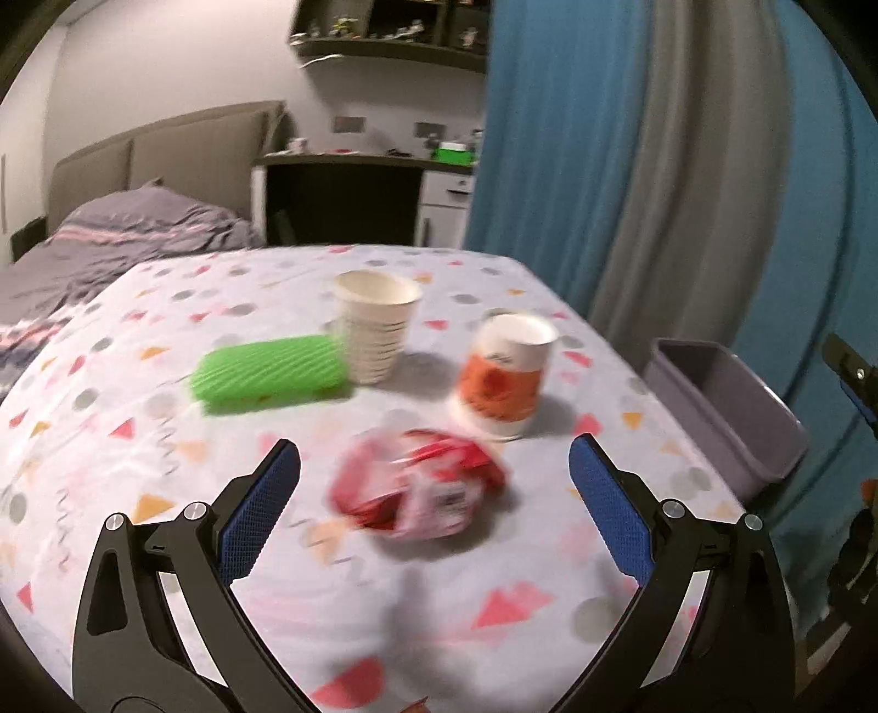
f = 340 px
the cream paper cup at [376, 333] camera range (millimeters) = 247
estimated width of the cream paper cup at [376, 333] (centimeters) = 5.6
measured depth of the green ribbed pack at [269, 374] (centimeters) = 23.2
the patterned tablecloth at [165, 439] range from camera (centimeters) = 18.3
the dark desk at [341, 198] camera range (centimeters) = 142.6
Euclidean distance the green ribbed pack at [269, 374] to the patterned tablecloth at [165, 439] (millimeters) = 102
